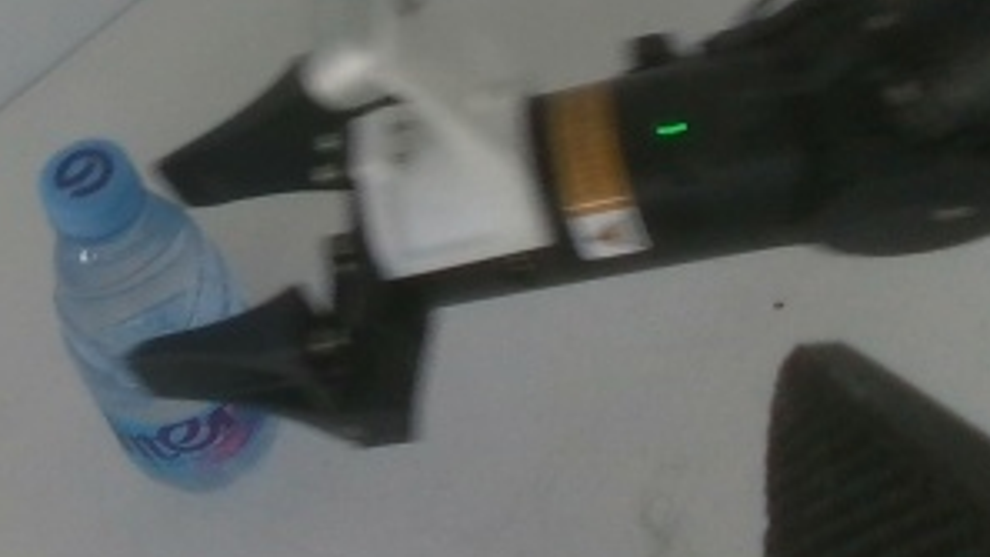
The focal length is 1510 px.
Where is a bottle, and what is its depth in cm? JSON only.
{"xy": [145, 315], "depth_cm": 49.3}
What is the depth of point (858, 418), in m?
0.10
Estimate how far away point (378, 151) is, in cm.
40.1
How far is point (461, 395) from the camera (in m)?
0.59
